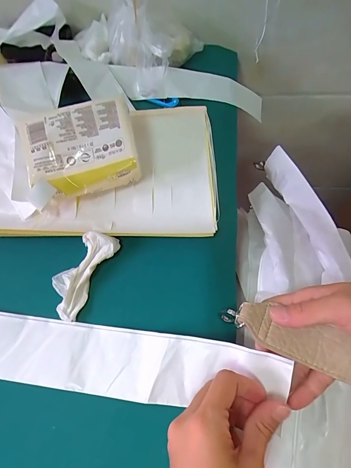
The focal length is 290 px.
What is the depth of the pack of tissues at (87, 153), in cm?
33.9
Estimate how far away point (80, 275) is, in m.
0.30
